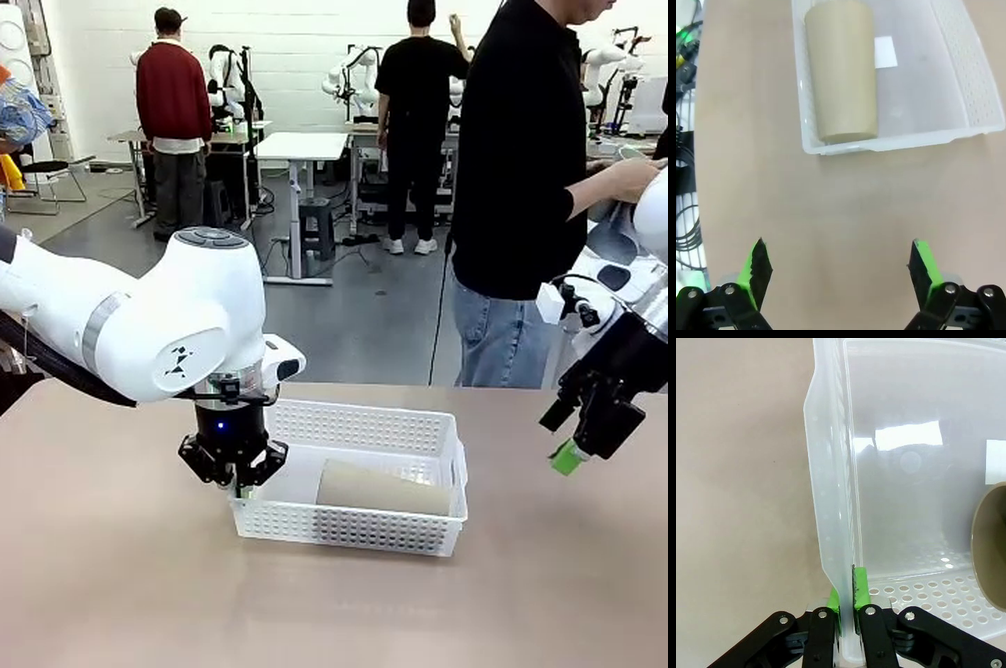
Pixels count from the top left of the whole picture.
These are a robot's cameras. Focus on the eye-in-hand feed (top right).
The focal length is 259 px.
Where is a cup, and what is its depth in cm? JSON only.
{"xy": [841, 69], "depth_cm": 24.9}
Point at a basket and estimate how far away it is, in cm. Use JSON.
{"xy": [963, 82], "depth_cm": 30.6}
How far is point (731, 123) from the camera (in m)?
0.347
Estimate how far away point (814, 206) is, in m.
0.314
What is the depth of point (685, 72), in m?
0.532
